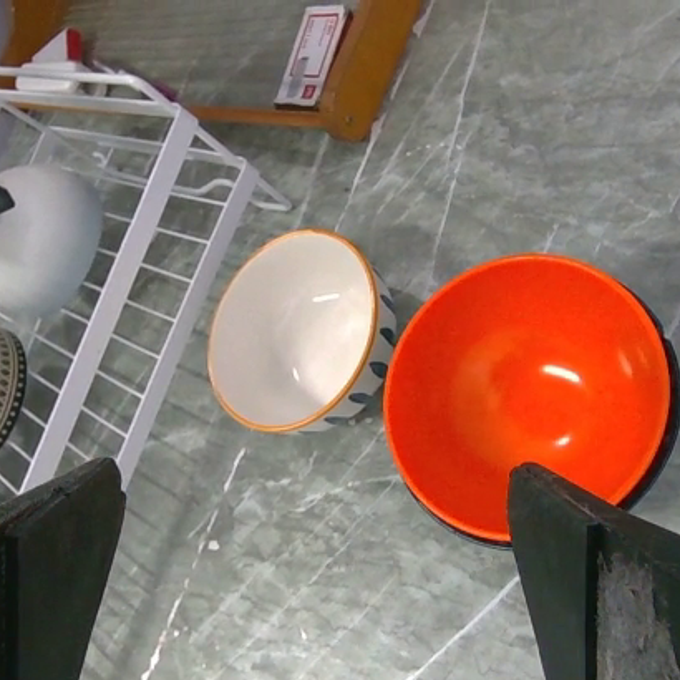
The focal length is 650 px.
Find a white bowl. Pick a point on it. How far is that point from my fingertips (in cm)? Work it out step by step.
Where the fingertips would meet: pixel (325, 467), depth ≈ 14.9 cm
White bowl: pixel (30, 256), depth ≈ 41.7 cm
Ahead = object depth − fingertip depth = 41.7 − 14.9 = 26.8 cm
Right of the fingertips ≈ -19.5 cm
Down from the fingertips ≈ -10.5 cm
Total distance = √(ahead² + right² + down²) = √(26.8² + (-19.5)² + (-10.5)²) = 34.8 cm
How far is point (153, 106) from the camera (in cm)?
37.0
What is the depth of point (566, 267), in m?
0.25
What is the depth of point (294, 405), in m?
0.38
